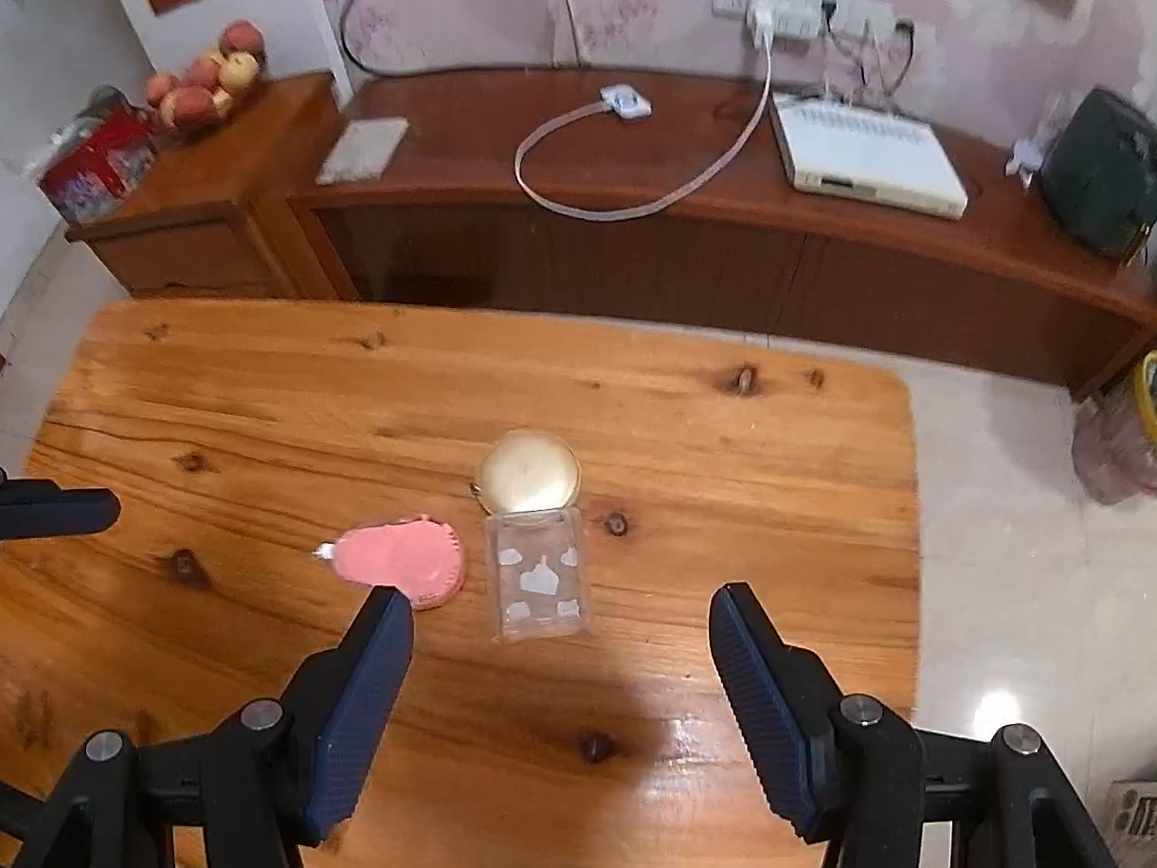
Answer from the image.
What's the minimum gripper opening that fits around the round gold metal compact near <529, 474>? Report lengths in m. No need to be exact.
0.05 metres
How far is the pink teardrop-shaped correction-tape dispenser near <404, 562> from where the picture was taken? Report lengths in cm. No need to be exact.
27 centimetres
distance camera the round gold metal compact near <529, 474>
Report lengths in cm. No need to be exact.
28 centimetres
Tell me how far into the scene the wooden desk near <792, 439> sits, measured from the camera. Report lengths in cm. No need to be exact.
30 centimetres
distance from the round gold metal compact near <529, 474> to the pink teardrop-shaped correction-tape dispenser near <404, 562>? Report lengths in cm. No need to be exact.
7 centimetres
